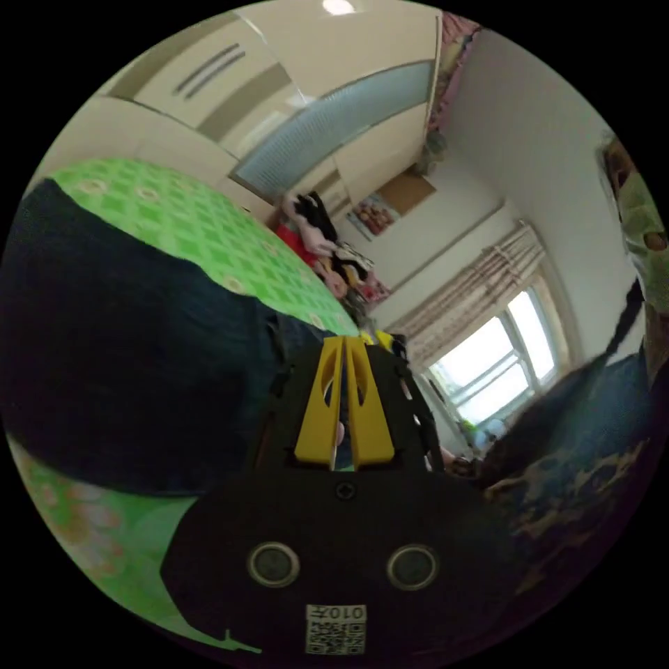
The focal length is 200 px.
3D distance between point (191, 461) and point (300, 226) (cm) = 126
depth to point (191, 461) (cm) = 12
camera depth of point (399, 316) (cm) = 206
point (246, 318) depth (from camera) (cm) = 28
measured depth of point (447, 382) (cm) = 242
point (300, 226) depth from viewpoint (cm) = 107
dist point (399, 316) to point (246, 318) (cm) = 198
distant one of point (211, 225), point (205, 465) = point (211, 225)
